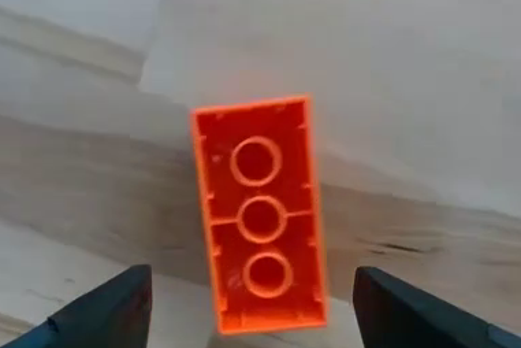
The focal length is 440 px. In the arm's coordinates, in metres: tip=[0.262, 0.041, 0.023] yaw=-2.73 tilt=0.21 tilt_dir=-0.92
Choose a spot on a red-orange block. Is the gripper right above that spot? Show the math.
Red-orange block: pixel (259, 219)
Where the gripper would land: (259, 270)
Offset right in the picture ≈ 0.000 m
Offset up in the picture ≈ 0.014 m
Picture right, in the arm's axes = (cos(yaw), sin(yaw)) = (cos(-2.73), sin(-2.73)) = (-0.916, -0.400)
Picture up, in the arm's axes = (-sin(yaw), cos(yaw)) = (0.400, -0.916)
Move = offset right × picture right + offset up × picture up = 0.000 × (-0.916, -0.400) + 0.014 × (0.400, -0.916) = (0.006, -0.013) m
Goal = tip + move = (0.262, 0.041) + (0.006, -0.013) = (0.268, 0.028) m
Distance to move = √(0.006² + (-0.013)²) = 0.014 m
Lined up (within 0.02 m)? 0.014 < 0.02, so yes
